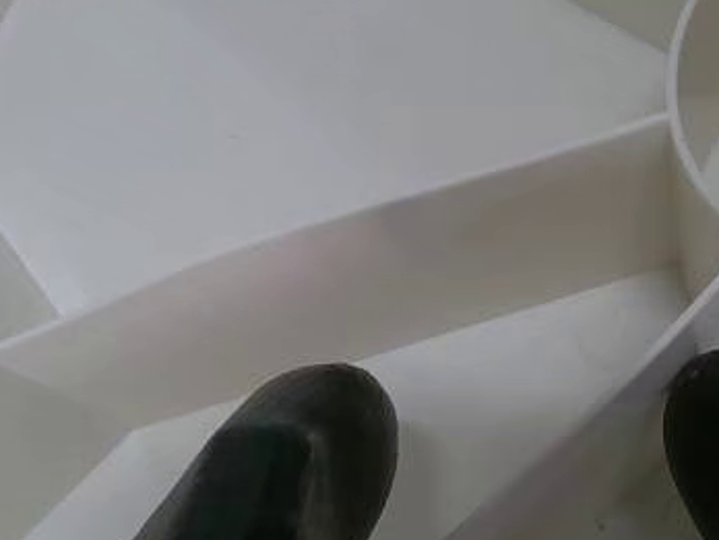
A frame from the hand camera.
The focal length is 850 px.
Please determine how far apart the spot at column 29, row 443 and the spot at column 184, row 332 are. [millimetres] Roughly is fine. About 31 mm.
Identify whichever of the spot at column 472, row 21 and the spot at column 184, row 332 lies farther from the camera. The spot at column 472, row 21.
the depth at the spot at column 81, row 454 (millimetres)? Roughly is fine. About 140 mm.
